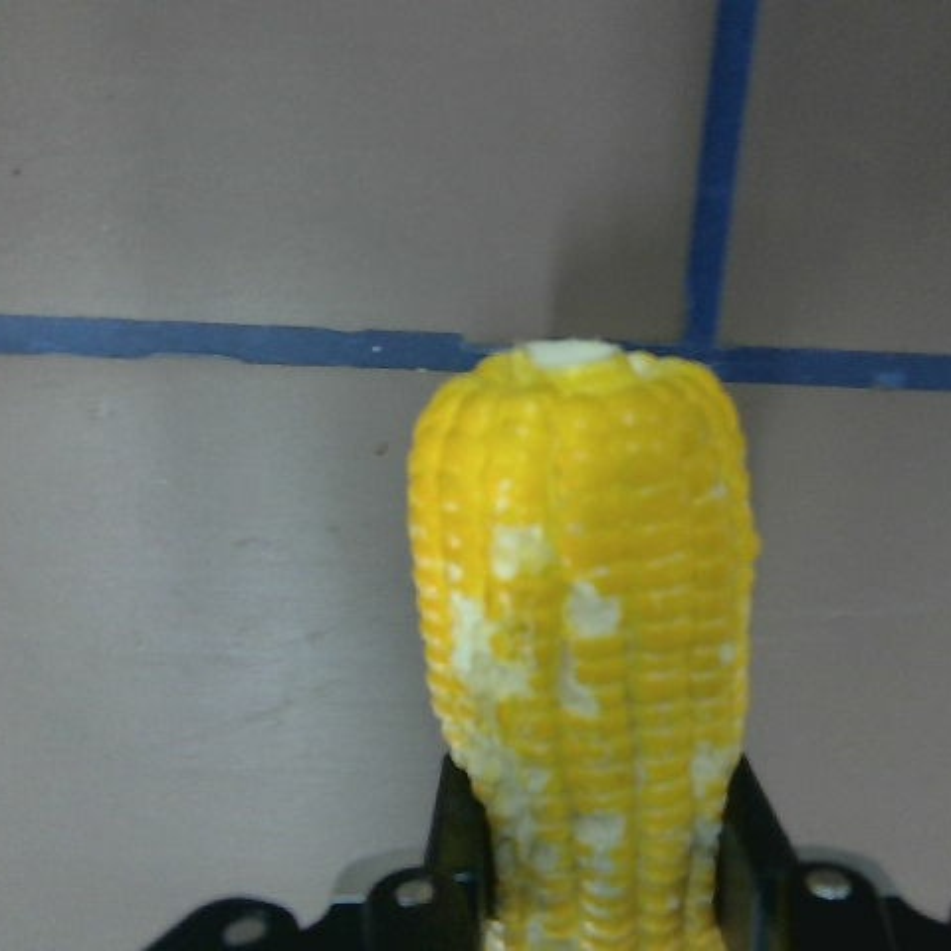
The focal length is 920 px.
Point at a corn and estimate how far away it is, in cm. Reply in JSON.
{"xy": [583, 539], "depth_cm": 13.6}
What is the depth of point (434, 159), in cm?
21.1
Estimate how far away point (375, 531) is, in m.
0.241
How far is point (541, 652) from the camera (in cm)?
14.0
